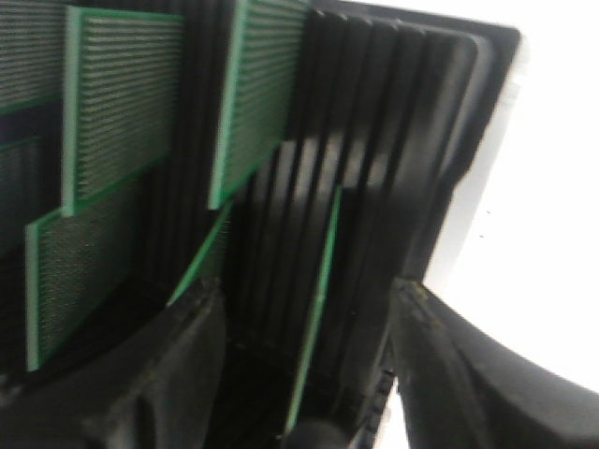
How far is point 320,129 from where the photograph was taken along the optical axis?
171 millimetres

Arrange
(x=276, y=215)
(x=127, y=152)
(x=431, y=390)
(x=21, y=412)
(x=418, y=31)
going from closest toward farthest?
(x=21, y=412) → (x=431, y=390) → (x=418, y=31) → (x=127, y=152) → (x=276, y=215)

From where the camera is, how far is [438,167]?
0.153 meters

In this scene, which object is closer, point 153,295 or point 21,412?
point 21,412

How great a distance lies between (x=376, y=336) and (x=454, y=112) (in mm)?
89

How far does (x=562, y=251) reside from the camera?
168 millimetres

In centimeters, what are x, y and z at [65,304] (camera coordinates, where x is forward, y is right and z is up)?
(18.3, -9.3, -4.0)

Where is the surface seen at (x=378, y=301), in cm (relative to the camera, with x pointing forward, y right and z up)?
(17.6, 3.0, -3.7)

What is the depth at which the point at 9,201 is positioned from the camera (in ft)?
0.774

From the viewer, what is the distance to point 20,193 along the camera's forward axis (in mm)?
242

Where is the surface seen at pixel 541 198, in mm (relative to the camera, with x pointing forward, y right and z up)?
(169, 88, 2)

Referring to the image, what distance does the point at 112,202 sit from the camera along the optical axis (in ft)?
0.652

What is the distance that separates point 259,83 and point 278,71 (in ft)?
0.068

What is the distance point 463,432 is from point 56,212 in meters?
0.146

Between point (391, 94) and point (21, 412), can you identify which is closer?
point (21, 412)

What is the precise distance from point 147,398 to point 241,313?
0.461 ft

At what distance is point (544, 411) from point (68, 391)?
0.219 feet

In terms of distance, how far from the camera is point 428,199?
157 mm

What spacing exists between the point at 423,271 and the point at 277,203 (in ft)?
0.207

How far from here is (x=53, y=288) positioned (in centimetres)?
17.2

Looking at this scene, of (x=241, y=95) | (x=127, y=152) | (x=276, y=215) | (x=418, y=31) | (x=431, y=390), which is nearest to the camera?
(x=431, y=390)

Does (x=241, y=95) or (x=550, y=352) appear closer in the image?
(x=241, y=95)

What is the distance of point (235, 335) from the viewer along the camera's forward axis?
0.702ft
